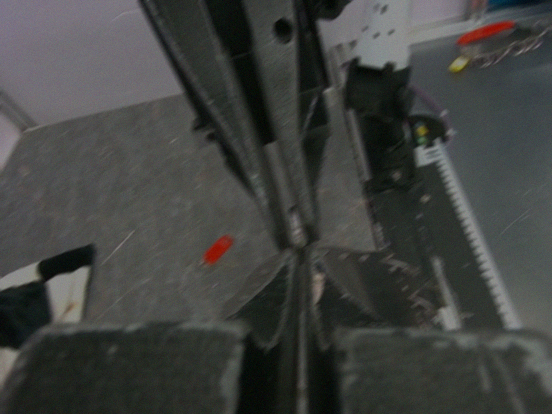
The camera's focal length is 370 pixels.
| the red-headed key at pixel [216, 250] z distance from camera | 54 centimetres |
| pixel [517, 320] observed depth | 39 centimetres |
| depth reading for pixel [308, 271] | 12 centimetres |
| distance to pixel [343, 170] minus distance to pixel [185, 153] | -12 centimetres |
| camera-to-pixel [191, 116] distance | 76 centimetres |
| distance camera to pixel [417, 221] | 49 centimetres |
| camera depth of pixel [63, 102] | 87 centimetres |
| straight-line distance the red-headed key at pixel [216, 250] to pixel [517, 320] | 39 centimetres |
